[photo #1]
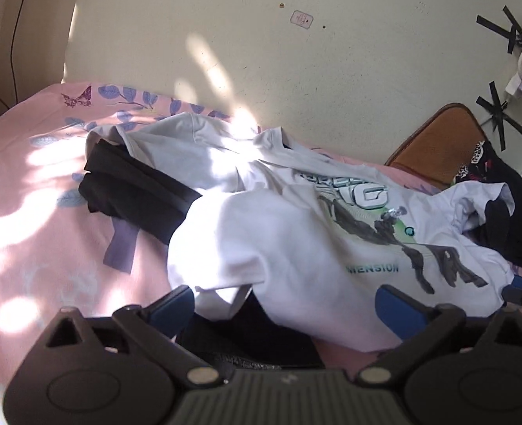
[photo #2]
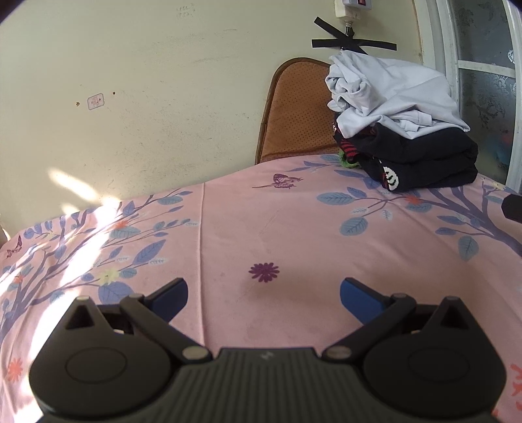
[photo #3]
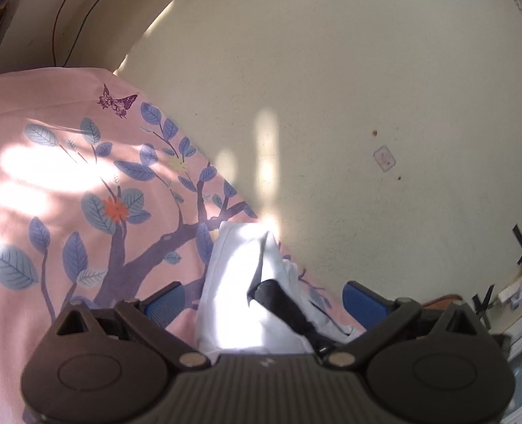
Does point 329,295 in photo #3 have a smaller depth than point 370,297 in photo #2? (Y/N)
N.
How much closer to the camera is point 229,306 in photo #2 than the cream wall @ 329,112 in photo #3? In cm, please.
13 cm.
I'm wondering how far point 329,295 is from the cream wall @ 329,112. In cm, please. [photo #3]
30 cm.
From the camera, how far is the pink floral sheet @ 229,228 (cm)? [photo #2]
29 cm.
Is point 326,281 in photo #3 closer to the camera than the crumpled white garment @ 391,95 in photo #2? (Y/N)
N.
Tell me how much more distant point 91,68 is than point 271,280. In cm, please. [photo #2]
8 cm.
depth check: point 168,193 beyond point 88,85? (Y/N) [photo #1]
N.
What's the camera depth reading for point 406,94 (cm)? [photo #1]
48 cm.
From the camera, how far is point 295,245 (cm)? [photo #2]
24 cm.
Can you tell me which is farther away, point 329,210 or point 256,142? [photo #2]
Point 256,142.
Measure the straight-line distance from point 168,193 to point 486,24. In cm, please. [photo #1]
66 cm.
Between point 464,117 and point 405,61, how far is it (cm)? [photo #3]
13 cm.
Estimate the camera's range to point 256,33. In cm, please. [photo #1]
40 cm.
